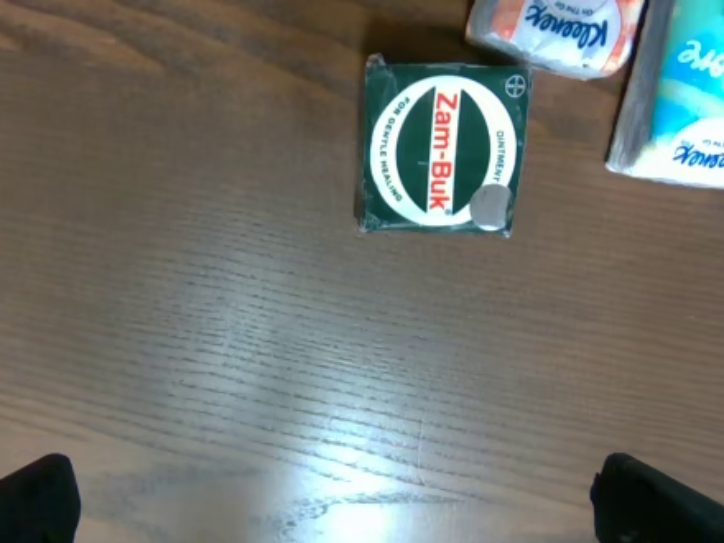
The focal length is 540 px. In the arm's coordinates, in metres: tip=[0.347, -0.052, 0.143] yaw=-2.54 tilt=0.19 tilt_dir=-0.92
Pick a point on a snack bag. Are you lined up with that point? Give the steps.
Snack bag: pixel (573, 35)
Where the gripper would land: (330, 284)
Error right in the image ≈ 0.084 m
Error up in the image ≈ 0.099 m
Image right, in the arm's axes = (cos(yaw), sin(yaw)) = (cos(-2.54), sin(-2.54)) = (-0.824, -0.566)
Image up, in the arm's axes = (-sin(yaw), cos(yaw)) = (0.566, -0.824)
Move = error right · image right + error up · image up = 0.084 · (-0.824, -0.566) + 0.099 · (0.566, -0.824) = (-0.013, -0.129) m
Goal = tip + move = (0.347, -0.052) + (-0.013, -0.129) = (0.334, -0.181) m
Length of the move = √((-0.013)² + (-0.129)²) = 0.130 m
Lined up (within 0.02 m)? 0.130 ≥ 0.02, so no
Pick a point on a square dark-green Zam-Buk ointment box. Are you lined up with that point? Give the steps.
Square dark-green Zam-Buk ointment box: pixel (445, 107)
Where the gripper would land: (330, 284)
Error right in the image ≈ 0.042 m
Error up in the image ≈ 0.075 m
Image right, in the arm's axes = (cos(yaw), sin(yaw)) = (cos(-2.54), sin(-2.54)) = (-0.824, -0.566)
Image up, in the arm's axes = (-sin(yaw), cos(yaw)) = (0.566, -0.824)
Move = error right · image right + error up · image up = 0.042 · (-0.824, -0.566) + 0.075 · (0.566, -0.824) = (0.008, -0.086) m
Goal = tip + move = (0.347, -0.052) + (0.008, -0.086) = (0.355, -0.138) m
Length of the move = √(0.008² + (-0.086)²) = 0.086 m
Lined up (within 0.02 m)? 0.086 ≥ 0.02, so no
